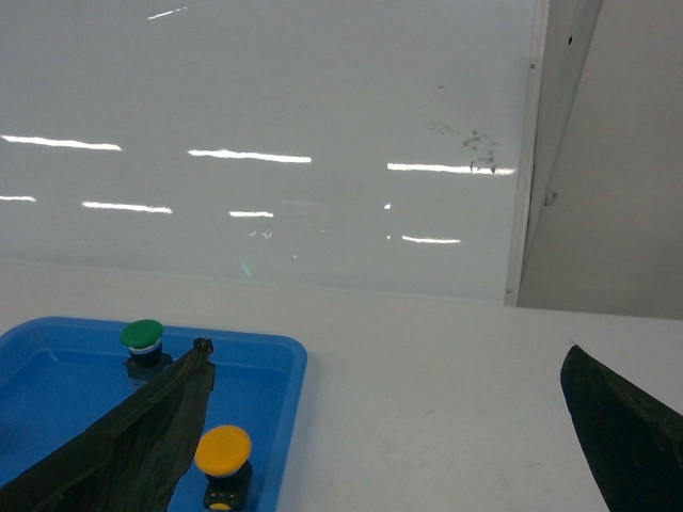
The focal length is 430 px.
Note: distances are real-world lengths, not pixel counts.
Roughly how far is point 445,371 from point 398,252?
0.657 ft

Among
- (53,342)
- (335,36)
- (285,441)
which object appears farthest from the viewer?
(335,36)

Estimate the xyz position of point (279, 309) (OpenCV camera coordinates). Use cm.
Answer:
(-9.1, 5.3, 57.2)

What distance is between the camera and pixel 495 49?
57.6 centimetres

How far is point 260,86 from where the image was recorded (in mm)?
596

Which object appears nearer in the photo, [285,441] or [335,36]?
[285,441]

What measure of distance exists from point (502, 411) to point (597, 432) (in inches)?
15.16

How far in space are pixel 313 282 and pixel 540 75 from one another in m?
0.42

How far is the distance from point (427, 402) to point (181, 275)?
1.317 ft

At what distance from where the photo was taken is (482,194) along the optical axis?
0.61 metres

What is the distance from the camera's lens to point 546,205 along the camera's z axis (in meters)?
0.61

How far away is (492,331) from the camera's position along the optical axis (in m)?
0.55

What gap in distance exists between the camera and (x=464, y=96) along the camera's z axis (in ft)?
1.93

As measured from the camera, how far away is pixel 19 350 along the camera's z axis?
46.1 cm

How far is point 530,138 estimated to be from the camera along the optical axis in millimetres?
591

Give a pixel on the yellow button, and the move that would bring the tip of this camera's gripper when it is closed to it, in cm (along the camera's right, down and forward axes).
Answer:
[222,449], offset (-9.6, 10.2, 20.0)

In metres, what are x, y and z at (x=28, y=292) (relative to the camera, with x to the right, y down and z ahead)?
(-0.433, 0.030, 0.584)

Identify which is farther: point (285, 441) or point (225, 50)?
point (225, 50)
